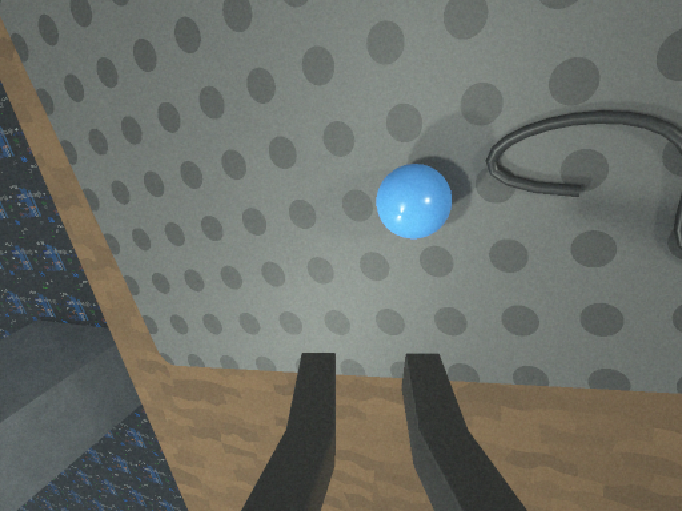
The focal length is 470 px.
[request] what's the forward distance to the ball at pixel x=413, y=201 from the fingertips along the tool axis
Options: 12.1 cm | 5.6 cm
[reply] 12.1 cm
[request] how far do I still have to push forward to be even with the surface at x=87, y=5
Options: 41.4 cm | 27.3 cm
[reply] 27.3 cm
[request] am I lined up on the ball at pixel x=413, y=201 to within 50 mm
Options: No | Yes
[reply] Yes
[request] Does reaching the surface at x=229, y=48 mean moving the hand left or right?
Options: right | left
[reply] left
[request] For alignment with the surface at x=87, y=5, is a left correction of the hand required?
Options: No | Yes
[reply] Yes
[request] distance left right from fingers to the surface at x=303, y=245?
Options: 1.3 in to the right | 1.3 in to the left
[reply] 1.3 in to the left
